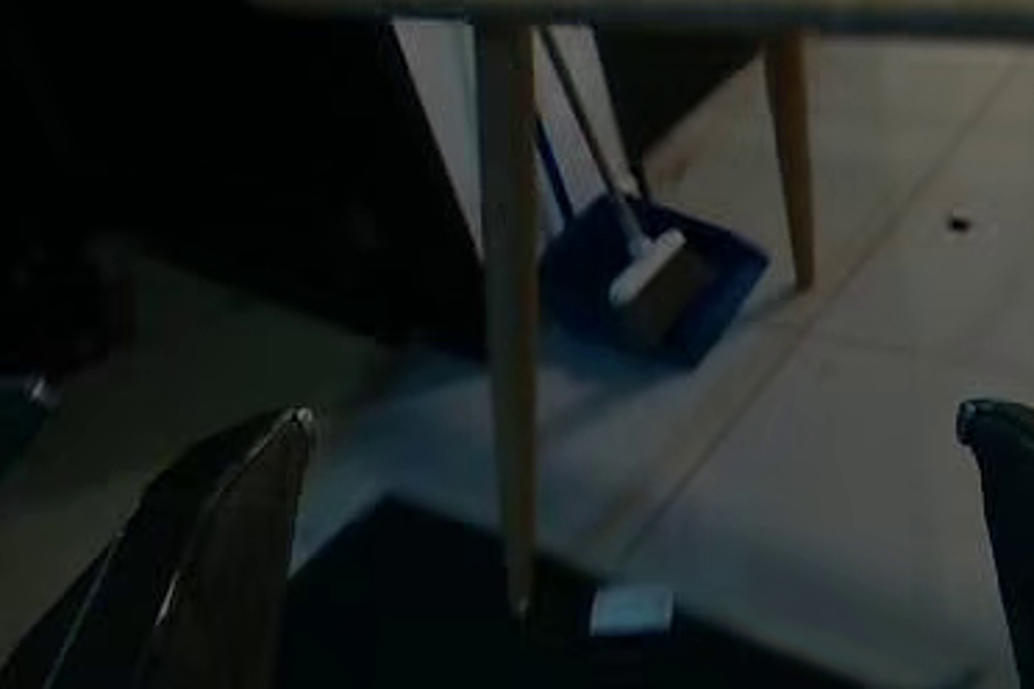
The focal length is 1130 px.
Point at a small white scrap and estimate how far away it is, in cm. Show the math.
Pixel: (635, 607)
Opposite edges: (590, 609), (674, 609)
Size in pixels = 674 - 590 = 84 px
Real size ≈ 8.7 cm
Distance = focal length * real size / size in pixels = 1130 * 8.7 / 84 = 117.0 cm
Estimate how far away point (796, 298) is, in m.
1.518
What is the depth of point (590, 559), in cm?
123.7
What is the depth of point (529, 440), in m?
1.090
